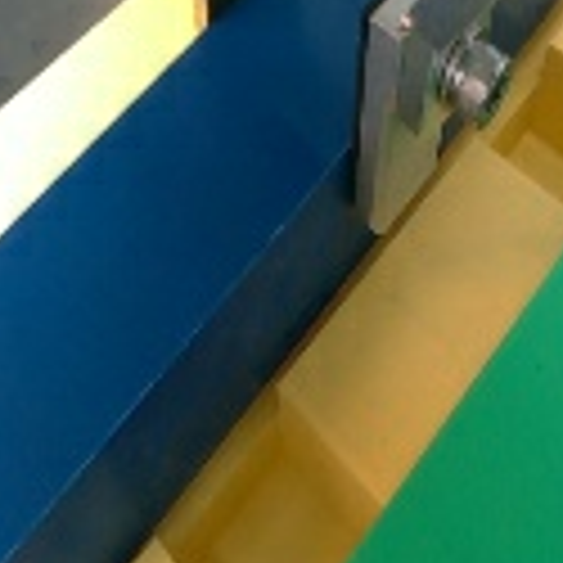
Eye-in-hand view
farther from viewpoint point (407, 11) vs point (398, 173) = Point (398, 173)
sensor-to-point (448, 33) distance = 5in
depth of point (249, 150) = 6in
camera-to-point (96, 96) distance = 7in
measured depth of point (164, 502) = 6in
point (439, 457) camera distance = 4in
